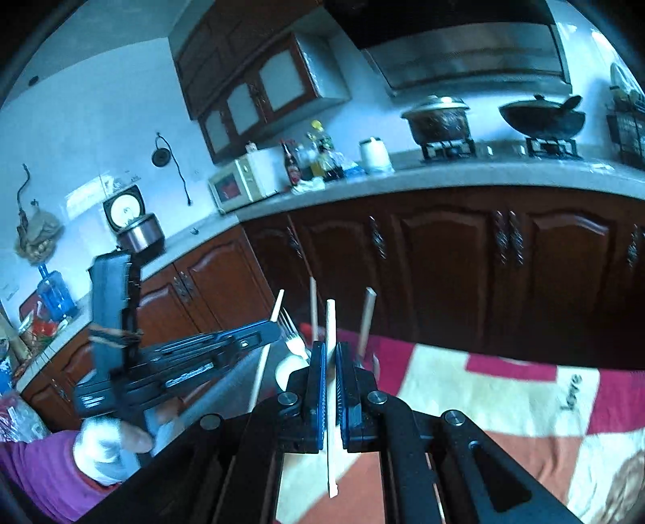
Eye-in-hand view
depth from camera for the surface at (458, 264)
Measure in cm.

66.4 cm from the camera.

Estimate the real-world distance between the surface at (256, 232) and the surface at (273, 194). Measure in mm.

Estimated: 309 mm.

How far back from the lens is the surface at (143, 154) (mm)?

The surface at (143, 154) sits about 1155 mm away.

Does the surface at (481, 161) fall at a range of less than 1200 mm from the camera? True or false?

True.

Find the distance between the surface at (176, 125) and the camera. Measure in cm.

That's 128.1 cm.

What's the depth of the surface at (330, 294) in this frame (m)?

Looks like 1.119 m.

